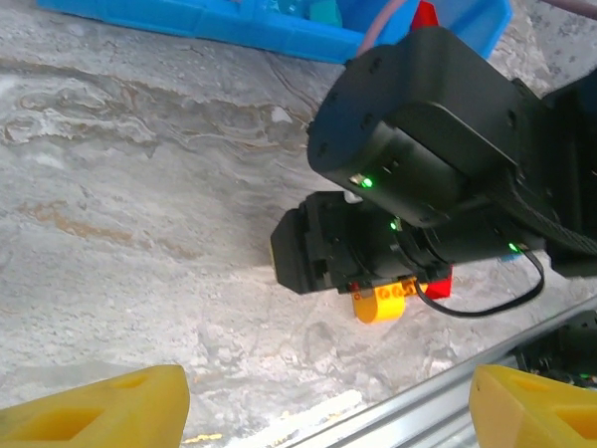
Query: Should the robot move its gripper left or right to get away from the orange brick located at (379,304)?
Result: Left.
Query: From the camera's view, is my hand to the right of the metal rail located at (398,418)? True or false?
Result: False.
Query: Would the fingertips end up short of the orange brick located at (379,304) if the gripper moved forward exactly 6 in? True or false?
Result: True.
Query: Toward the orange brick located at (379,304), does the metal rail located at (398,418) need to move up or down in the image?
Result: Up.
